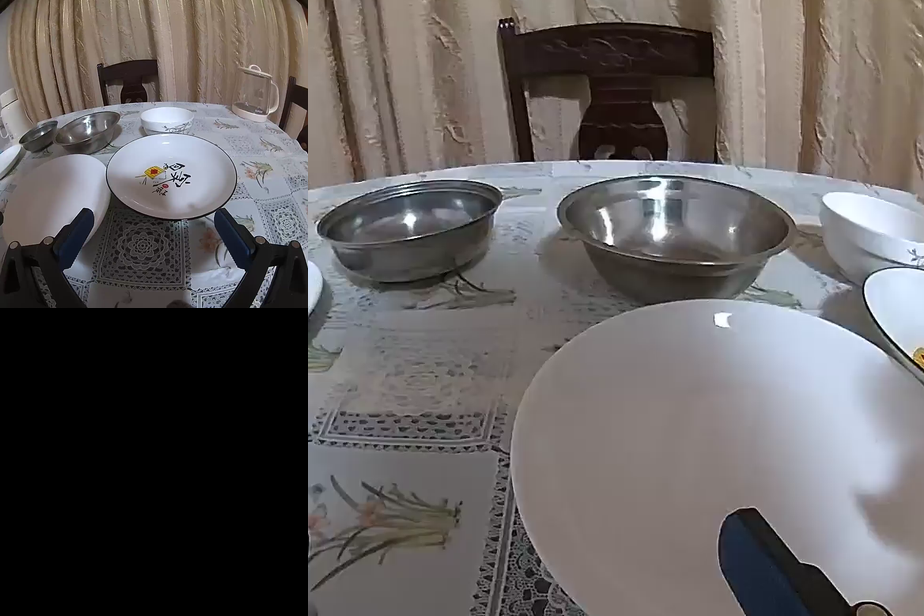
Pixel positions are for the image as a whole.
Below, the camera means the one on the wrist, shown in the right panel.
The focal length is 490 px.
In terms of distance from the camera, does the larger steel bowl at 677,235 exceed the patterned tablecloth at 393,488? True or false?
true
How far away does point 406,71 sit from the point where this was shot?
0.699 m
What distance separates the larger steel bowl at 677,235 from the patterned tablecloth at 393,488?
0.273 m
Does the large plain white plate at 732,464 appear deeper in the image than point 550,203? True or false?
false
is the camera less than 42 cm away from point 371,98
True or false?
false
